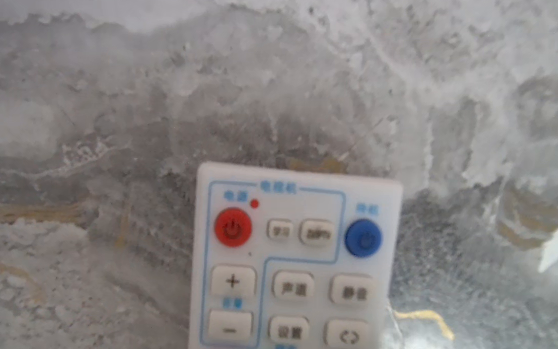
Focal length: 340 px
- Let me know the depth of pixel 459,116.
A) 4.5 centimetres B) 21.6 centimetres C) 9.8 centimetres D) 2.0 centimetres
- C)
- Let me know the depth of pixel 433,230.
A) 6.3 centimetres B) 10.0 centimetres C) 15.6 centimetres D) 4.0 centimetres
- B)
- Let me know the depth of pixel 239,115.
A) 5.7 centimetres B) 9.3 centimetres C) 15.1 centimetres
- B)
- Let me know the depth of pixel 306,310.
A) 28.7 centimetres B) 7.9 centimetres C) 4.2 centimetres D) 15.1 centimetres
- B)
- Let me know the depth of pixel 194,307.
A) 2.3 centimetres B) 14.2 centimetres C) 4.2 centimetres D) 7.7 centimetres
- D)
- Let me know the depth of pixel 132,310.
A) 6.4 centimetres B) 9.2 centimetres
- B)
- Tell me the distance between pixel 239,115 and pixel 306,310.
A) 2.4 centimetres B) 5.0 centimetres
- B)
